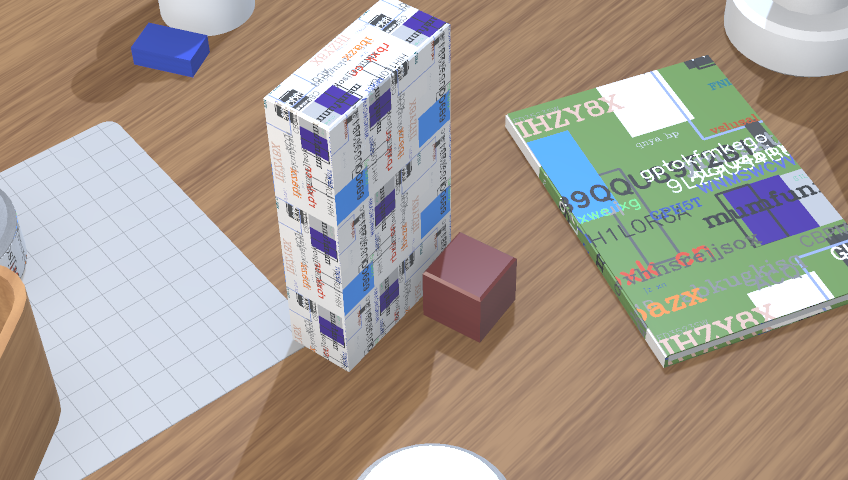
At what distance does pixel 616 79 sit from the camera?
94.3cm

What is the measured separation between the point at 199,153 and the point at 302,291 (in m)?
0.168

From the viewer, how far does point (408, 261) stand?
795 millimetres

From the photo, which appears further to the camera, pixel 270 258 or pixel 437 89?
pixel 270 258

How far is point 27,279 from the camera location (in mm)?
841

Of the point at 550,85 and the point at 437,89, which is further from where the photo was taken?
the point at 550,85

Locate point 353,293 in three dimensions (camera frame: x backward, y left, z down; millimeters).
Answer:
(-759, 34, 26)

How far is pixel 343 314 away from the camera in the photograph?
2.499 feet

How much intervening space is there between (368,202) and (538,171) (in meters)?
0.180

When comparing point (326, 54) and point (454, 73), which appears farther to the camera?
point (454, 73)

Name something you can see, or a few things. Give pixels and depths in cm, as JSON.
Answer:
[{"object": "box", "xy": [362, 177], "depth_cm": 71.5}, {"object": "block", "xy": [170, 49], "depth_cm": 94.8}]

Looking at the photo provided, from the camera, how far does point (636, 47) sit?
963 mm

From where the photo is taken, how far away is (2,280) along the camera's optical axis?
0.731 metres

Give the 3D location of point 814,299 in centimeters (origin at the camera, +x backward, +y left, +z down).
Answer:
(-81.1, -20.1, 3.1)

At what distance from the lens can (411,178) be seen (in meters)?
0.757

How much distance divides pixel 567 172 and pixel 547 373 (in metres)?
0.135

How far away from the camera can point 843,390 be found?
0.783m
